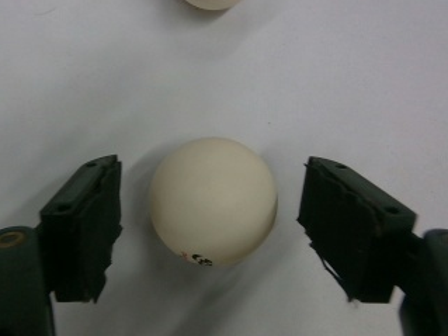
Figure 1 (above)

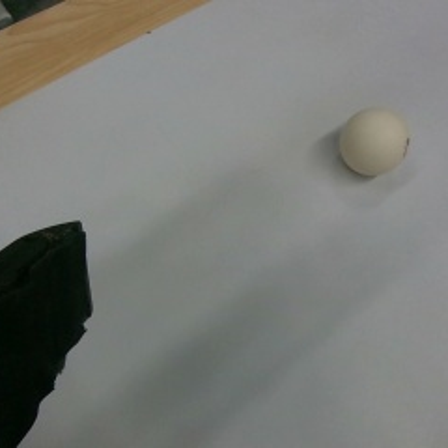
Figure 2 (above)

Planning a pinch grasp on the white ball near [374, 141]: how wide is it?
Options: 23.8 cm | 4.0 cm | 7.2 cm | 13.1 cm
4.0 cm
